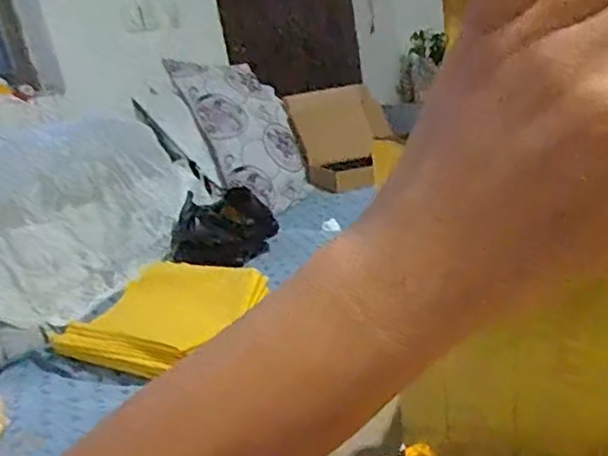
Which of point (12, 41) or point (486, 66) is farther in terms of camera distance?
point (12, 41)

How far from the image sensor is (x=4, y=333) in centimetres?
158.8

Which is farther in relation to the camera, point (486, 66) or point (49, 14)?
point (49, 14)

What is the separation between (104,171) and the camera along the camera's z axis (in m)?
2.04

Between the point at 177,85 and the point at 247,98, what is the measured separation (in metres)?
0.26

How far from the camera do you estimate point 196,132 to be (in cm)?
241.2

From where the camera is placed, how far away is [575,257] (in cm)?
17.2

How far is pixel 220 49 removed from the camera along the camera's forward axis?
2.83m

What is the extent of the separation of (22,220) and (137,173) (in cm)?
42.1

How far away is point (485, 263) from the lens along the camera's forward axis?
176 millimetres

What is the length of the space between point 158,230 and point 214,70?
853 mm

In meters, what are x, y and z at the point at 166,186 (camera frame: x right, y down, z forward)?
(-0.423, -0.130, 2.162)

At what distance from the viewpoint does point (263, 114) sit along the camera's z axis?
2496mm

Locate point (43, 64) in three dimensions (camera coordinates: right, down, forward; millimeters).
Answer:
(-813, -524, 2271)

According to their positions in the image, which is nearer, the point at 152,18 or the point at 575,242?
the point at 575,242

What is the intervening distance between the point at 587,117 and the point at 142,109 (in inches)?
93.18

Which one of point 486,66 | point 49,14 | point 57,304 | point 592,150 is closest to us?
point 592,150

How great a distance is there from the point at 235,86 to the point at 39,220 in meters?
1.02

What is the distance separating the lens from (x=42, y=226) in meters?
1.81

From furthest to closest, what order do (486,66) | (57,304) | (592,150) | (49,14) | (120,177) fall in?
(49,14)
(120,177)
(57,304)
(486,66)
(592,150)

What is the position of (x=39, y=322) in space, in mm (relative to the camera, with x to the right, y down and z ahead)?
(-610, 230, 1643)

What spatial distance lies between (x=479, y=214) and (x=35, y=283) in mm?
1664

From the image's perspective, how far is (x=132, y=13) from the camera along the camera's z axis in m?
2.51
